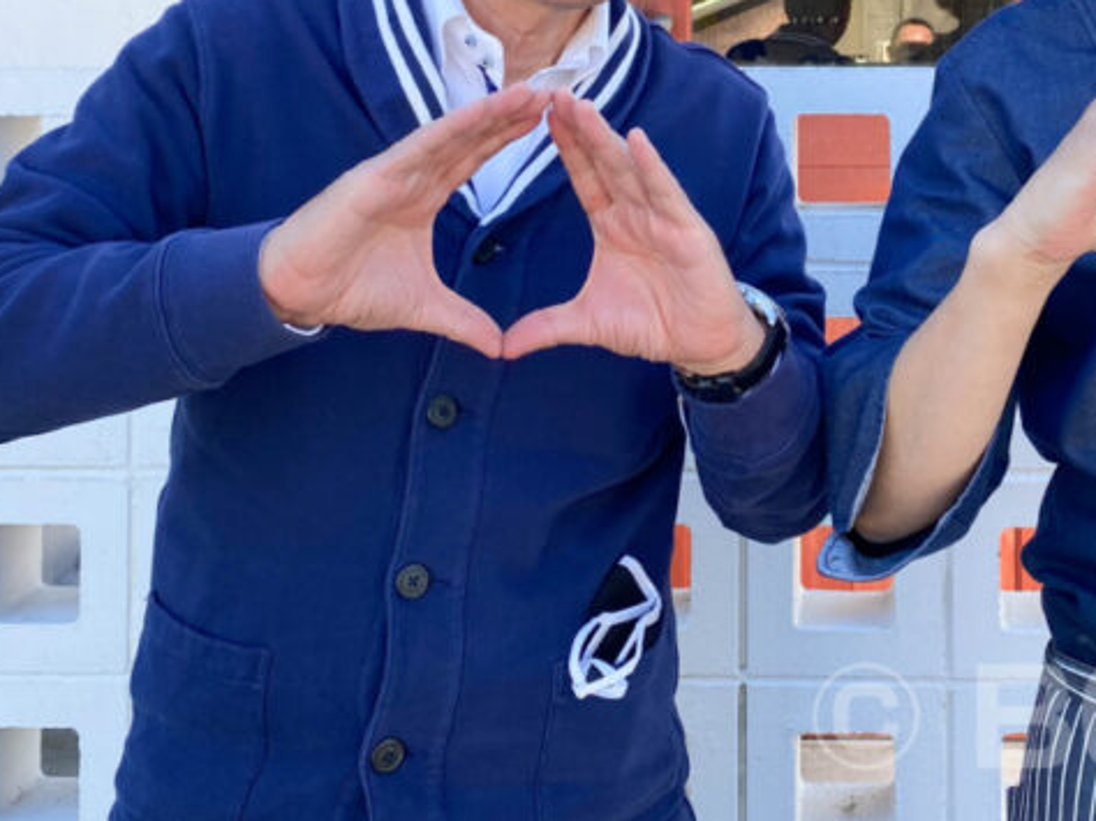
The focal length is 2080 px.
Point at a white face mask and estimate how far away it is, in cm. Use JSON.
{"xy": [604, 630], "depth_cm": 132.9}
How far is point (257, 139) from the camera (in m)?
1.325
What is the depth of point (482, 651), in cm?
129.2
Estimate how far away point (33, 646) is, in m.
1.790
